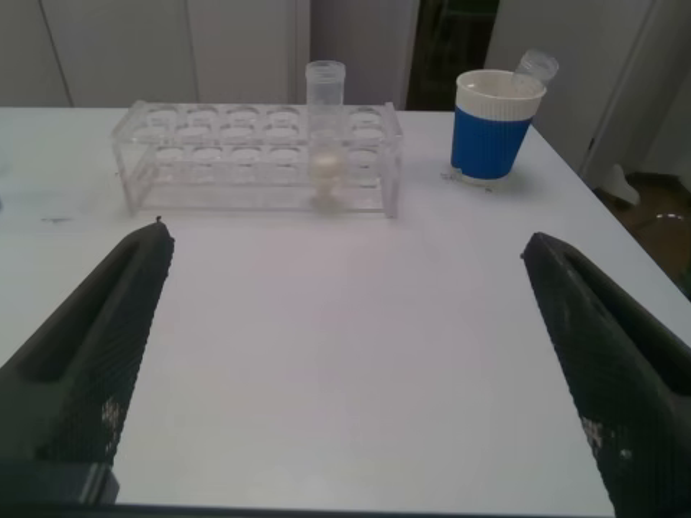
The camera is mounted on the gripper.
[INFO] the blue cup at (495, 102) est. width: 0.062 meters
